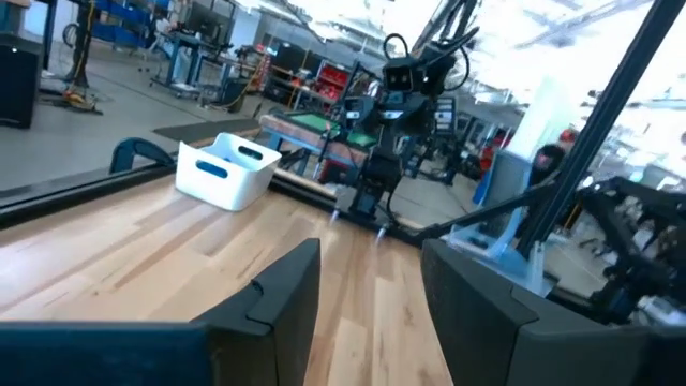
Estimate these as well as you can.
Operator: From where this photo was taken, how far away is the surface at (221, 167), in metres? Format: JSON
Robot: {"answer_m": 0.568}
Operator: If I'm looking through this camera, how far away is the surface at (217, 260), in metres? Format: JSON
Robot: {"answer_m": 0.443}
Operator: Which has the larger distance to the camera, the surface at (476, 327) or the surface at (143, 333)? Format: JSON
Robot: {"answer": "surface at (476, 327)"}
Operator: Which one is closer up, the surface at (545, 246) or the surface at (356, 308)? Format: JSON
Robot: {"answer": "surface at (356, 308)"}
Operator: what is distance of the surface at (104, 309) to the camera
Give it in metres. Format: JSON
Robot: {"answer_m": 0.310}
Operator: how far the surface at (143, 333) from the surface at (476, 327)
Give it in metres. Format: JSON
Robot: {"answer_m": 0.064}
